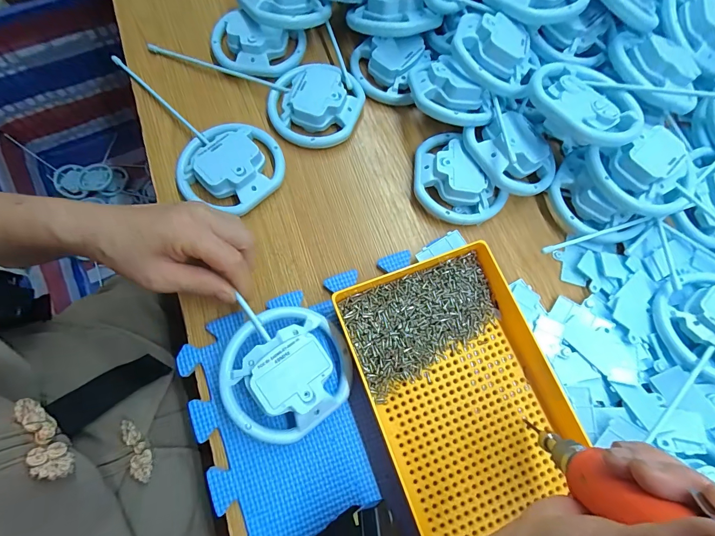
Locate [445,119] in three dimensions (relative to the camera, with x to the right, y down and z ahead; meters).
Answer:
(0.087, -0.147, 0.341)

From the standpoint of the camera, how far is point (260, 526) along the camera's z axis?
0.27 metres

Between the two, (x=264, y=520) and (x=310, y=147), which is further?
(x=310, y=147)

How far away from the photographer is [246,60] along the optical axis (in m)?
0.38

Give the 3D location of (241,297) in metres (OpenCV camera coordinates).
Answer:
(-0.095, 0.024, 0.280)

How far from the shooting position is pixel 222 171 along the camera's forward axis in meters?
0.33

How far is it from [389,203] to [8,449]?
32.4 centimetres

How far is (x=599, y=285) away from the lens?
1.111ft

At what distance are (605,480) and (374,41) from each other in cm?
43.3

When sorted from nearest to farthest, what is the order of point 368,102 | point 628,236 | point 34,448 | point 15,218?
point 34,448, point 15,218, point 628,236, point 368,102

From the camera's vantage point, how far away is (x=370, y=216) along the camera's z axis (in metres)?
0.35

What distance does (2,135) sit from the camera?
105.5cm

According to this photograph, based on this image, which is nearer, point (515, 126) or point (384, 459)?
point (384, 459)

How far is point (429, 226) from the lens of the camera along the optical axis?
35.7 cm

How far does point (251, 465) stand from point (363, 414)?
0.10 m

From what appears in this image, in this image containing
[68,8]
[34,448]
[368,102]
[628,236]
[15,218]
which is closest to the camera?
[34,448]

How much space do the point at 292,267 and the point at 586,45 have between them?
0.38m

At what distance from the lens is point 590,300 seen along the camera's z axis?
12.91 inches

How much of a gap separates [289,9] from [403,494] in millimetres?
478

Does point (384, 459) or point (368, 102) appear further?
point (368, 102)

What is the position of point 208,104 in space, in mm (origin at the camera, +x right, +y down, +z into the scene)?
(-179, -197, 413)

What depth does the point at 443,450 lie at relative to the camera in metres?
0.28

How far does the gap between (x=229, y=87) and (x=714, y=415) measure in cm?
56.9
